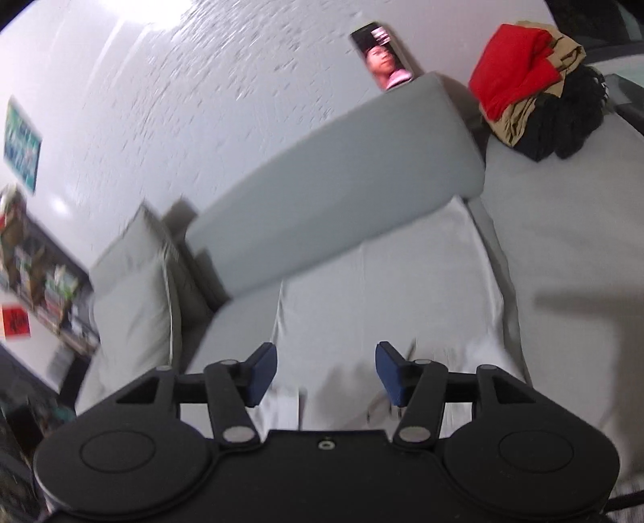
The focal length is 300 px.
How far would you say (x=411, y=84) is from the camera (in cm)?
48.6

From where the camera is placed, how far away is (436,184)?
0.539 metres

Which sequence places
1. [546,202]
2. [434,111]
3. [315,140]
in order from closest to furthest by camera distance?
[546,202] → [434,111] → [315,140]

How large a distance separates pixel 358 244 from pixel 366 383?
0.356 m

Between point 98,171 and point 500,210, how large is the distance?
4.425ft

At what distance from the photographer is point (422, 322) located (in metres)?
0.402

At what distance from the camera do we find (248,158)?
0.771 meters

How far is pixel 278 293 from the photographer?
722 millimetres

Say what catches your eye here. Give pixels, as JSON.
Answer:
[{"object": "shelf", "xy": [36, 258]}]

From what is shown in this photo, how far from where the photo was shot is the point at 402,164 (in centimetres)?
55.0

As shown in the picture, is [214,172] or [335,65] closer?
[335,65]

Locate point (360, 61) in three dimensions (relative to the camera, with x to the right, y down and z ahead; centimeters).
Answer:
(6.9, -48.0, 52.7)

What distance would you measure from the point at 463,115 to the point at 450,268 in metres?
0.395

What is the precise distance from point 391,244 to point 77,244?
1793 millimetres

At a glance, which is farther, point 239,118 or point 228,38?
point 239,118

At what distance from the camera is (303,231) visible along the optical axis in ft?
2.321

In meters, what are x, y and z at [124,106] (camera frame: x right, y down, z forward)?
(-0.660, -0.562, 0.672)

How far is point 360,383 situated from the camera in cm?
39.2
